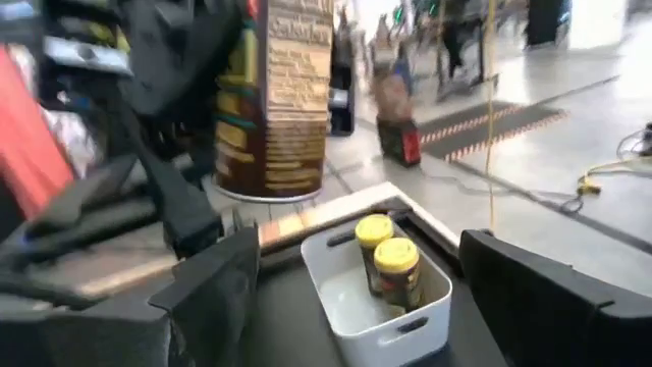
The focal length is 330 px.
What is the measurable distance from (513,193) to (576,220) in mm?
388

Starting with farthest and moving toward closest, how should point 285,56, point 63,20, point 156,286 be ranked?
1. point 63,20
2. point 285,56
3. point 156,286

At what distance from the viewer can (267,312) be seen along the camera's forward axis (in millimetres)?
492

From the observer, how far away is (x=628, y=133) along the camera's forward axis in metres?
2.315

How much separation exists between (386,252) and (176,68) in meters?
0.293

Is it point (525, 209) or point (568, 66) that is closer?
point (525, 209)

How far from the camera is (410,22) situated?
3.592 metres

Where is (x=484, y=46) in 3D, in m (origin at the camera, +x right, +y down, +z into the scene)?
(1.694, -1.526, 3.608)

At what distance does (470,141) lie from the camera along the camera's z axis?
271.3cm

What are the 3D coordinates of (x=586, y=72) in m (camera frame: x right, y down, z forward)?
(2.821, -1.239, 3.604)

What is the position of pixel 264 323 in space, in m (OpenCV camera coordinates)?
(-0.095, 0.198, 0.473)

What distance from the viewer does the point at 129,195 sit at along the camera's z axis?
3.354 feet

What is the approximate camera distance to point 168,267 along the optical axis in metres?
0.645

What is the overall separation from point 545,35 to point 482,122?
2113 millimetres

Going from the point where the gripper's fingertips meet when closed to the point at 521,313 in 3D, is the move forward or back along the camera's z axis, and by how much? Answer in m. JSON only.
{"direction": "back", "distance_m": 0.029}

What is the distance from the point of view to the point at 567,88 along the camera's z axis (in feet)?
10.991

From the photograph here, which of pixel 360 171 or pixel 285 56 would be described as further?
pixel 360 171

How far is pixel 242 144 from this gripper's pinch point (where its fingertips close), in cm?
6.6

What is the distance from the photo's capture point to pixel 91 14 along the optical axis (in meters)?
0.173

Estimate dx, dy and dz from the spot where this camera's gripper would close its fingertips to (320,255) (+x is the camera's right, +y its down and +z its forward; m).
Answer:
(-0.025, 0.087, 0.388)

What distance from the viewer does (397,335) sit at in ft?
1.118

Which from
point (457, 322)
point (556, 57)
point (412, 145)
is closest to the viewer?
point (457, 322)

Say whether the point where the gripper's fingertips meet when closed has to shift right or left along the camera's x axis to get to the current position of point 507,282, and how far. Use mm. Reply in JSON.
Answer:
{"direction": "right", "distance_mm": 35}

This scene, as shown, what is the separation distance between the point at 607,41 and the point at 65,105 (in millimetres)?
5300

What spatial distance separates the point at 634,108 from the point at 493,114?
3.365ft

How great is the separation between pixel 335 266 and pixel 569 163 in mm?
2259

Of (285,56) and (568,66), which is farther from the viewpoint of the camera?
(568,66)
